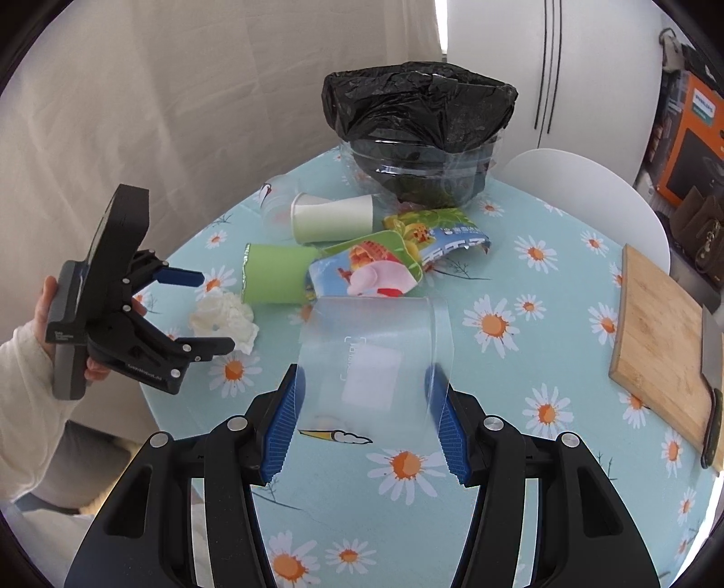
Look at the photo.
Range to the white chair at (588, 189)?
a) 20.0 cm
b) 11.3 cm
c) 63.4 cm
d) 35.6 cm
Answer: d
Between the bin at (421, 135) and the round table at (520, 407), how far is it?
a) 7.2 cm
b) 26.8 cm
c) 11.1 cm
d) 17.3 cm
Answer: b
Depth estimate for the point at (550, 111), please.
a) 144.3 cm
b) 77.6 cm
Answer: b
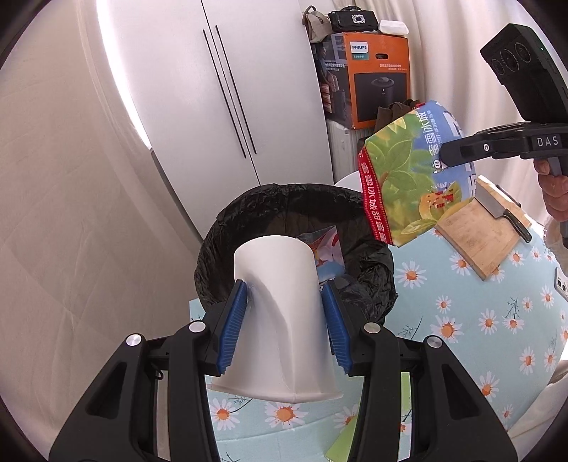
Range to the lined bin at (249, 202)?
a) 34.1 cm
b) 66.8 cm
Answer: a
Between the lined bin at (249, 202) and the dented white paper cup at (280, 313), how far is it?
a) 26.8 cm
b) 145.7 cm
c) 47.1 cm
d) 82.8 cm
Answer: a
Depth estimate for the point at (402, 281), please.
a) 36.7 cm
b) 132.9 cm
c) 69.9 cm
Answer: a
